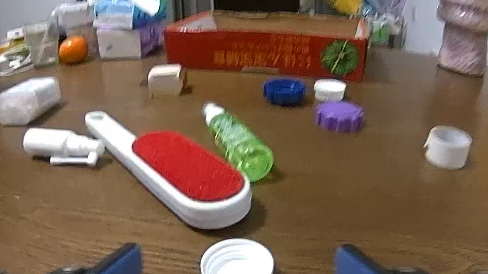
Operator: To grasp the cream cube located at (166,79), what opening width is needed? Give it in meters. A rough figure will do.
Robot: 0.05 m.
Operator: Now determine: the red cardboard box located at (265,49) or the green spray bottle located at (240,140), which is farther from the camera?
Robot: The red cardboard box.
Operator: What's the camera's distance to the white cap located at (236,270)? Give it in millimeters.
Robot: 206 mm.
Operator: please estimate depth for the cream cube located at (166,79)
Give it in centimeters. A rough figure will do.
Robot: 48 cm.
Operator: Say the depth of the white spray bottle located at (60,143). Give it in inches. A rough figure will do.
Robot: 13 in.
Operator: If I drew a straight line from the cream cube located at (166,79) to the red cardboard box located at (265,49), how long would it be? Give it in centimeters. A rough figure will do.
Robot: 16 cm.
